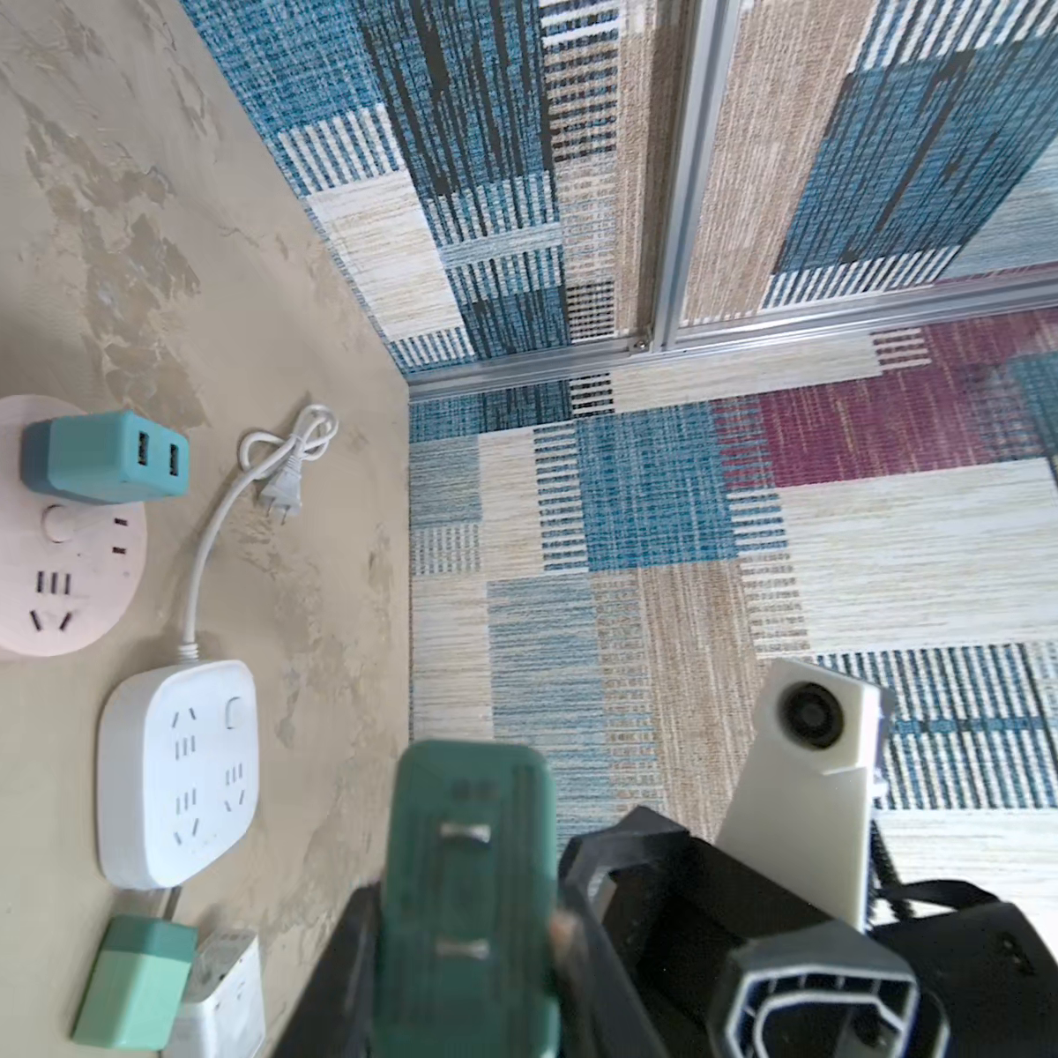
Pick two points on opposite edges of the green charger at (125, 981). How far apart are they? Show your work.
True size: about 4.4 cm
Edges: (91, 971), (180, 999)
Apparent size = sqrt((180 - 91)^2 + (999 - 971)^2) = 93 px
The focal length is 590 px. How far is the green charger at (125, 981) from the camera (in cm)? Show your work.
Distance = focal length * true size / apparent size = 590 * 4.4 / 93 = 27.9 cm
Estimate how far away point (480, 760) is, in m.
0.096
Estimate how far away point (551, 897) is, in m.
0.088
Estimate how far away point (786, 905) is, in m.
0.192
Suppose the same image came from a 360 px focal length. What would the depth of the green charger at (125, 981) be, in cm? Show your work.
Distance = focal length * true size / apparent size = 360 * 4.4 / 93 = 17.0 cm
